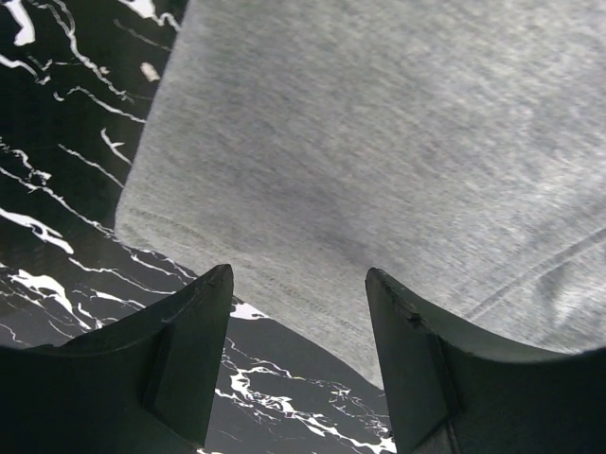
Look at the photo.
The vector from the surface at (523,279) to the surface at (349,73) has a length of 10.4 cm.
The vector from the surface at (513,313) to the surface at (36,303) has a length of 28.2 cm.
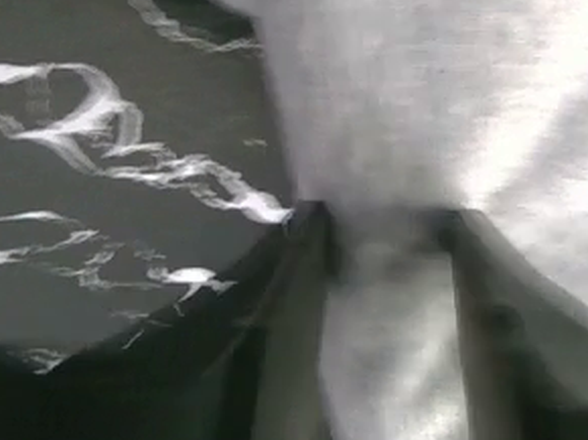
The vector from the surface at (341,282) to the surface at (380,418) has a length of 3.1 cm.
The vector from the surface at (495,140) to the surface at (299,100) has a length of 3.6 cm.
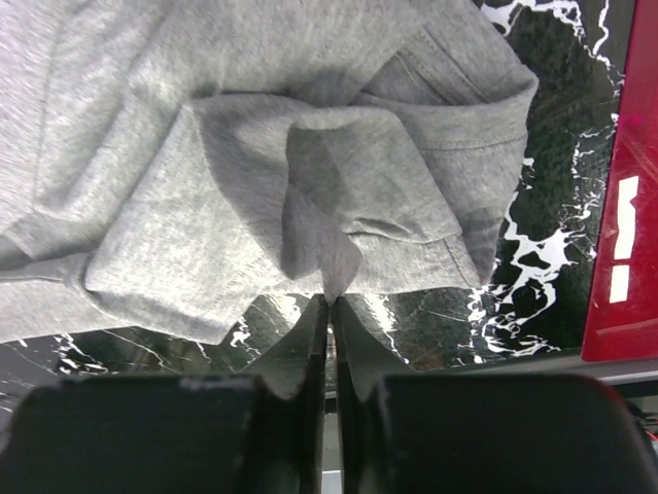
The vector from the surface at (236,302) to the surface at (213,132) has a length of 11.2 cm.
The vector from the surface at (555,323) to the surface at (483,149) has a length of 14.0 cm.
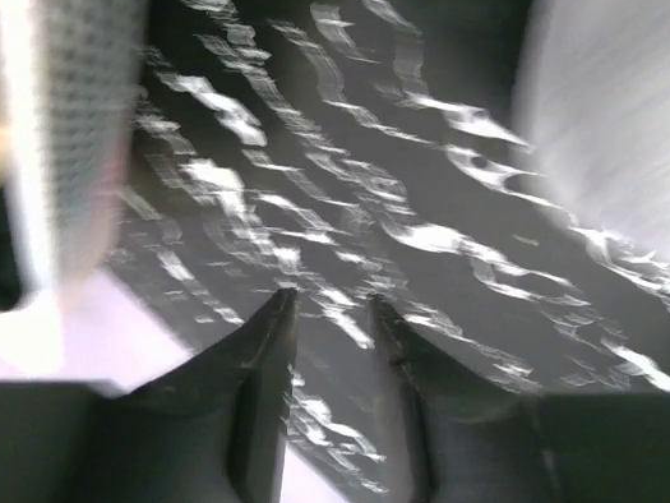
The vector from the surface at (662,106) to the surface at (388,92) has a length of 9.5 cm.
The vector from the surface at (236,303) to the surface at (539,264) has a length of 23.2 cm.
